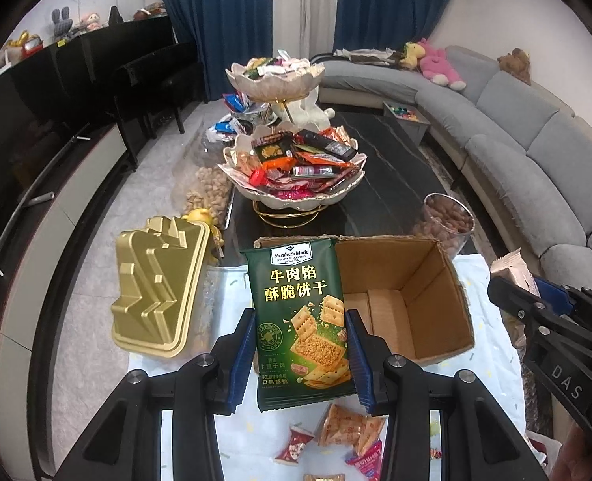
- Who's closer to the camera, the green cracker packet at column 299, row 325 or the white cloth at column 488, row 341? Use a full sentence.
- From the camera's viewpoint, the closer of the green cracker packet at column 299, row 325 and the white cloth at column 488, row 341 is the green cracker packet.
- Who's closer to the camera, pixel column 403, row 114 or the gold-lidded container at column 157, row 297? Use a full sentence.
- From the camera's viewpoint, the closer of pixel column 403, row 114 and the gold-lidded container at column 157, row 297 is the gold-lidded container at column 157, row 297.
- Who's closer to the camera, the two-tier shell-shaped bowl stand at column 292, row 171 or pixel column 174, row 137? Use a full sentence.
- From the camera's viewpoint, the closer of the two-tier shell-shaped bowl stand at column 292, row 171 and pixel column 174, row 137 is the two-tier shell-shaped bowl stand at column 292, row 171.
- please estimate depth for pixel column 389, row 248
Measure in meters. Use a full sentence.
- In camera coordinates, pixel column 389, row 248 has a depth of 0.286 meters.
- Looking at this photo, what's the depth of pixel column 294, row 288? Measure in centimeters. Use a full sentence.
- Looking through the camera, pixel column 294, row 288 is about 11.4 centimeters away.
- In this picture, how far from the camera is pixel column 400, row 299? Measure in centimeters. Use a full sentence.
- The distance between the lens and pixel column 400, row 299 is 37.1 centimeters.
